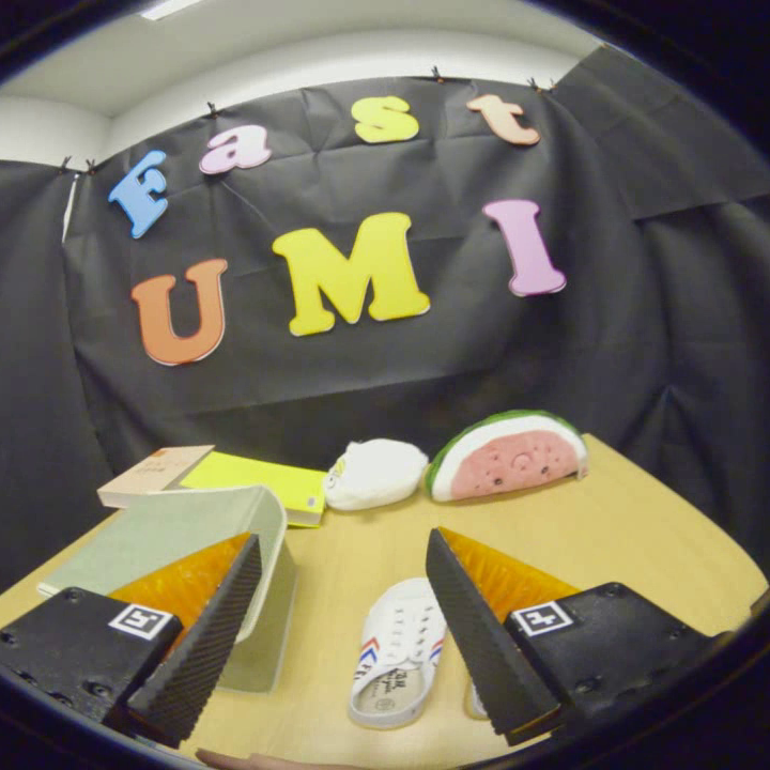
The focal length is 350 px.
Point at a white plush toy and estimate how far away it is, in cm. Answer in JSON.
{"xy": [375, 473], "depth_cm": 55.8}
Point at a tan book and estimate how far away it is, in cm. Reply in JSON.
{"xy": [154, 473], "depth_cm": 59.0}
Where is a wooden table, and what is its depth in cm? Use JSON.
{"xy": [613, 534], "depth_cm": 32.5}
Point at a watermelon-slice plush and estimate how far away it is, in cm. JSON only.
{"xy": [508, 456], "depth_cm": 51.2}
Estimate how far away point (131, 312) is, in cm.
85.2
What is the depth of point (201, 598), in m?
0.088
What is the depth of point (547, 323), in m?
0.747
